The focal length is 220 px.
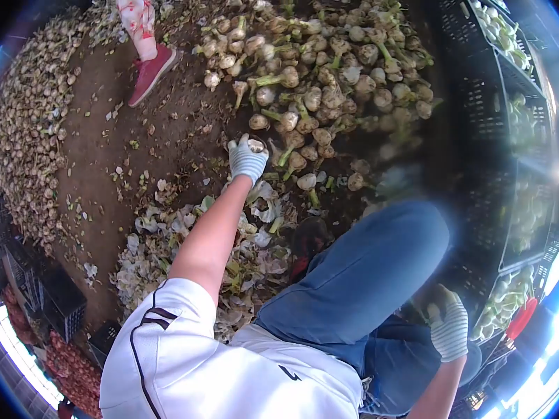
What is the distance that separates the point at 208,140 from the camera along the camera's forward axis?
628mm

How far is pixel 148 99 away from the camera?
0.60 m

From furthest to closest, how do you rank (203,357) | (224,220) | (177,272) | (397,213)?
(224,220) > (397,213) > (177,272) > (203,357)

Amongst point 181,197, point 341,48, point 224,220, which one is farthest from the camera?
point 181,197

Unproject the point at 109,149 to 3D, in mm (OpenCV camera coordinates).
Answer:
(-685, -236, 641)

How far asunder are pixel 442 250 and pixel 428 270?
0.141 ft

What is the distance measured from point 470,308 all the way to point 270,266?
64.3cm

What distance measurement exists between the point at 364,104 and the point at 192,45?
2.052 feet

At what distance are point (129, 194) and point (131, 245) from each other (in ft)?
0.63

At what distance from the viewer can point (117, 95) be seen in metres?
0.60

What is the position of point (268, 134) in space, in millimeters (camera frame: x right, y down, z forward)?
(-34, -220, 602)

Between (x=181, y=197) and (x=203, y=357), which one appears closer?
(x=203, y=357)

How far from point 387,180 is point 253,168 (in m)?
0.39

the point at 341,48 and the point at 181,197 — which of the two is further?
the point at 181,197

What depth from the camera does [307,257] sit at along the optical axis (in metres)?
0.60

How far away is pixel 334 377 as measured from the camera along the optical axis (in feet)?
0.89

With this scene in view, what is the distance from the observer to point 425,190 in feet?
1.78

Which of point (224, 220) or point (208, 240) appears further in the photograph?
point (224, 220)

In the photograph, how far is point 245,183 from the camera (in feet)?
1.51

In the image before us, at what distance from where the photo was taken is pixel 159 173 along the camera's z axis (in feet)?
2.13

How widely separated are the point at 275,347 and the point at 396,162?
580 millimetres

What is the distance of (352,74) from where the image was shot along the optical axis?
1.476 feet

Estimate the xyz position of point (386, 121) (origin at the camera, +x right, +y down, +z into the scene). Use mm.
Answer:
(311, -257, 536)
